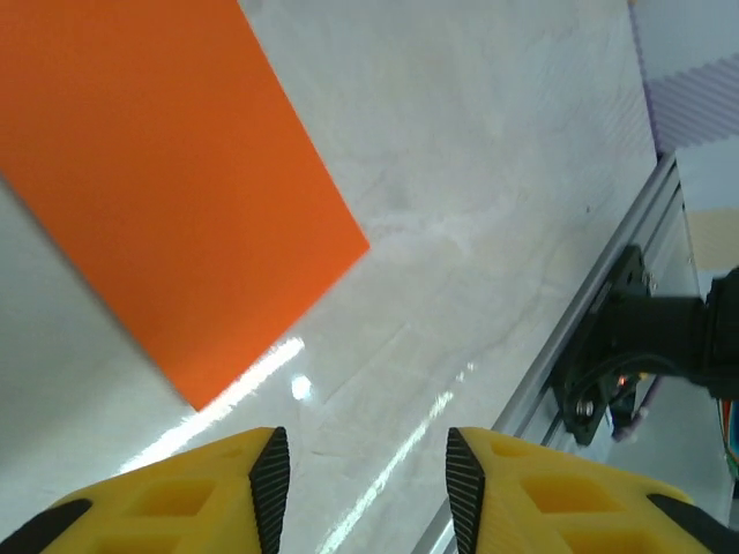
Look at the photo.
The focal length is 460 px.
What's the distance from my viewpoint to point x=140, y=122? Close to 5.3 in.
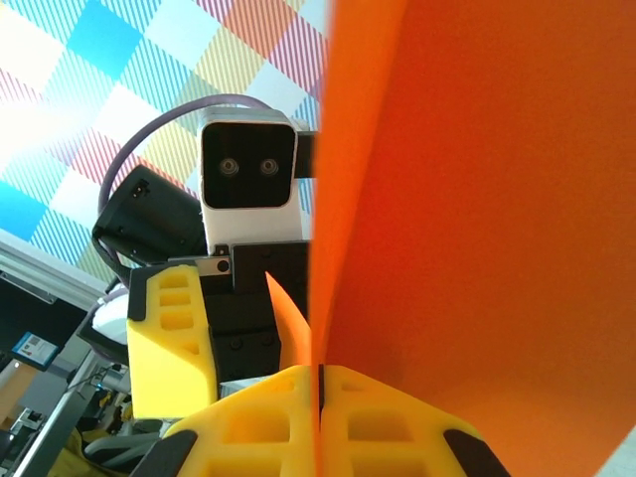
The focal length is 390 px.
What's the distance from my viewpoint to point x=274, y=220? Close to 7.9 in.
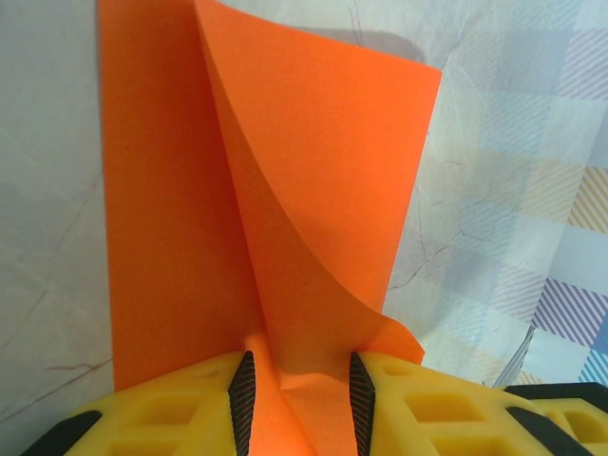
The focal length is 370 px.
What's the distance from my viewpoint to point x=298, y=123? Close to 3.2 in.
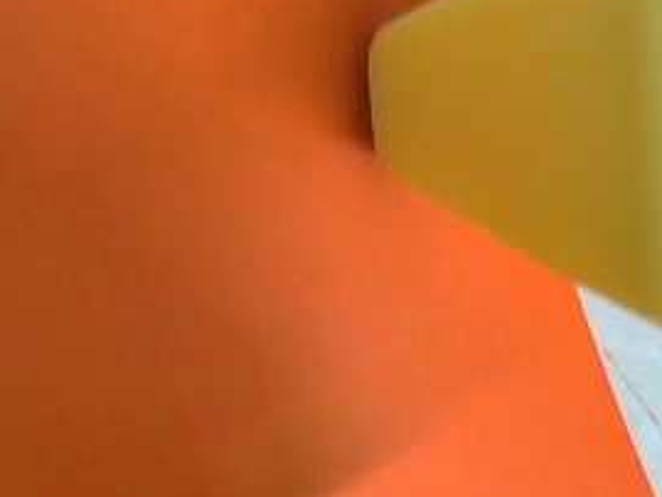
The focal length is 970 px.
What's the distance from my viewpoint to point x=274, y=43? Close to 3.5 in.
